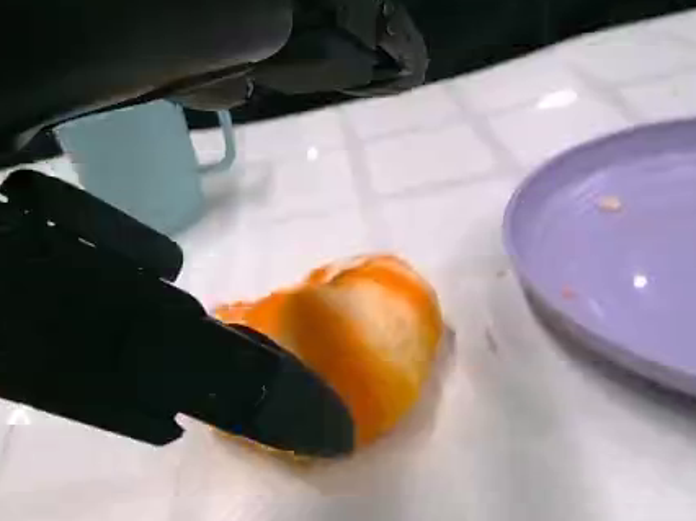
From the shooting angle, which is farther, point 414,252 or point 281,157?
point 281,157

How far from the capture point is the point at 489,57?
716 mm

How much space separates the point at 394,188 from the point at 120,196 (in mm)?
167

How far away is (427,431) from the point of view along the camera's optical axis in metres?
0.242

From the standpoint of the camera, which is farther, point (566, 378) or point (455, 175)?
point (455, 175)

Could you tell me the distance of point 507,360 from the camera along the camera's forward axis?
0.264 meters

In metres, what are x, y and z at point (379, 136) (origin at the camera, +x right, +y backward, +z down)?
(0.023, -0.471, -0.092)

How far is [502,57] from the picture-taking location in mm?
718

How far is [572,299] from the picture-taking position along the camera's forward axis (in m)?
0.281

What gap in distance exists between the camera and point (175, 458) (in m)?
0.253

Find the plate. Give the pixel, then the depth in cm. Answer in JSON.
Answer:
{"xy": [687, 265], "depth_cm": 28.6}

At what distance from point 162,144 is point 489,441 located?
0.251 metres

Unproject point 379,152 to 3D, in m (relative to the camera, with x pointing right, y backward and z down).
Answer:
(0.022, -0.450, -0.076)

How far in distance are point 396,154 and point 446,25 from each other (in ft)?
1.050

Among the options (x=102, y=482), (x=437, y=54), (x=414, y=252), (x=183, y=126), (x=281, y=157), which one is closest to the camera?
(x=102, y=482)

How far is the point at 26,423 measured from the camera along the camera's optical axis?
0.932 feet

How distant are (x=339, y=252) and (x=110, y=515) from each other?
17.4cm

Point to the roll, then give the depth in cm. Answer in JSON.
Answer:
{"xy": [368, 330], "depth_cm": 23.3}

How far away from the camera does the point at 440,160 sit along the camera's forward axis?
41.9 centimetres
